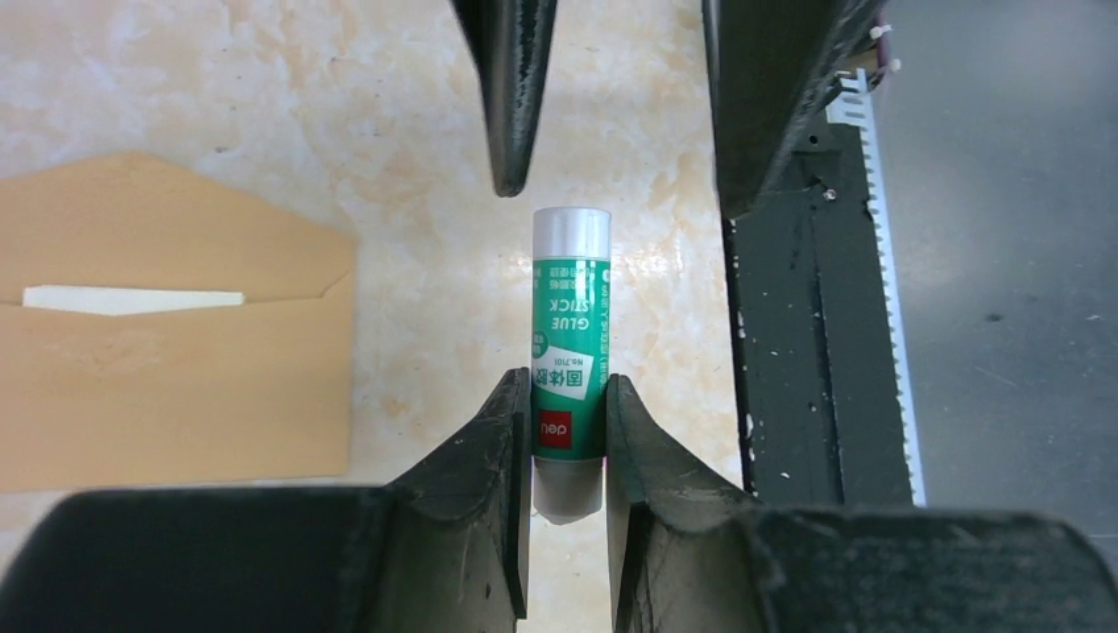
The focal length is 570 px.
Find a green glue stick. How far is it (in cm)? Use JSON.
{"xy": [568, 227], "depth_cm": 13.3}
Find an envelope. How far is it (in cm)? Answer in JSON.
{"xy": [179, 396], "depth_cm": 28.3}
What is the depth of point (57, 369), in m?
0.27
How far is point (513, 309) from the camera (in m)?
0.34
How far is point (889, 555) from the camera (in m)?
0.03
